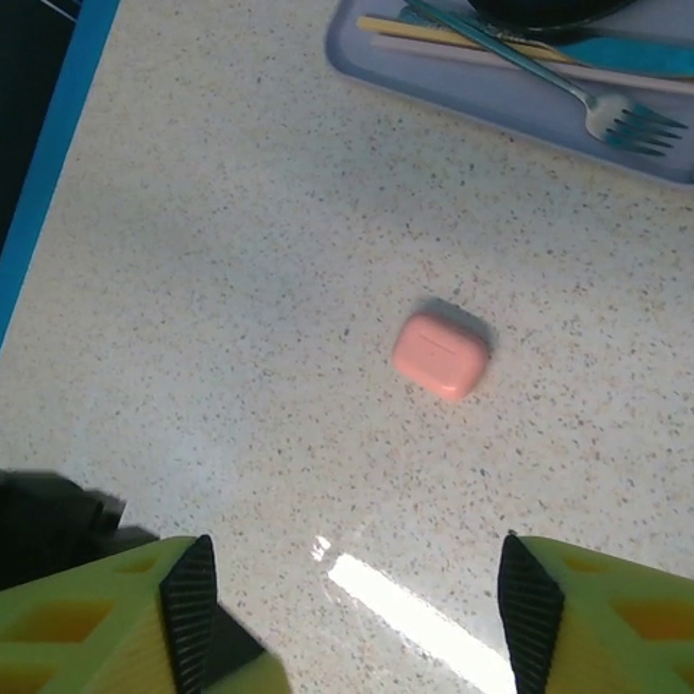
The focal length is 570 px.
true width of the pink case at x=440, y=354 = 5.8 cm
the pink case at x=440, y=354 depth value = 35.5 cm
